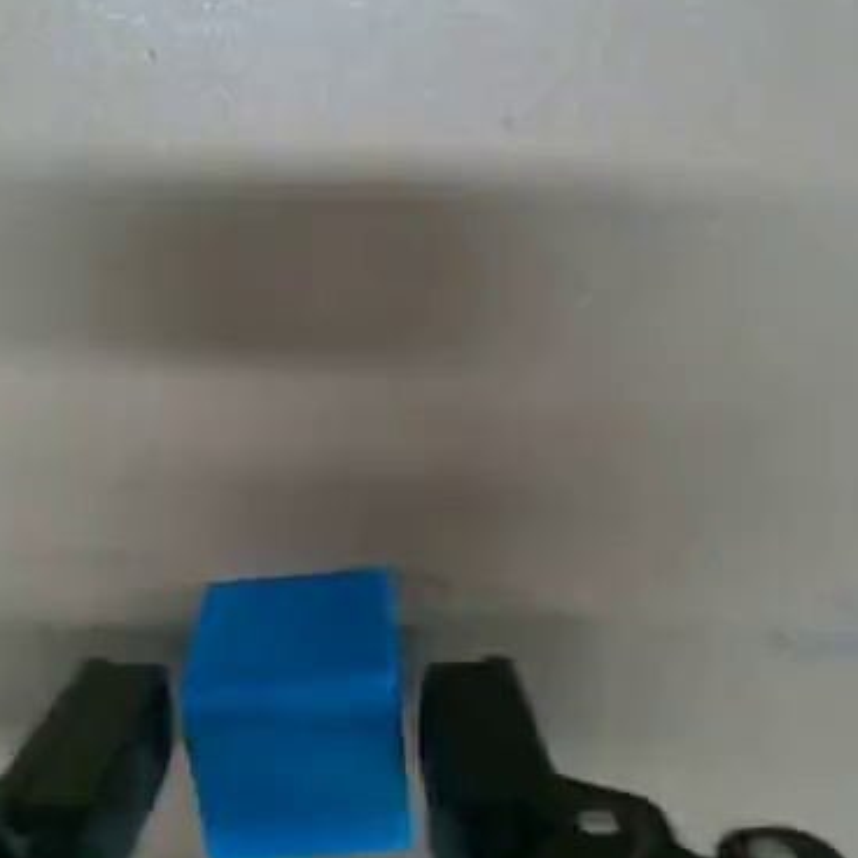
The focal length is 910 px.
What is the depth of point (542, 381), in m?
0.158
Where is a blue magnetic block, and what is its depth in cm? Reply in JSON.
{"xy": [294, 719], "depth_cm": 13.4}
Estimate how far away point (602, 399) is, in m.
0.159
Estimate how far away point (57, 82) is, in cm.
14.1
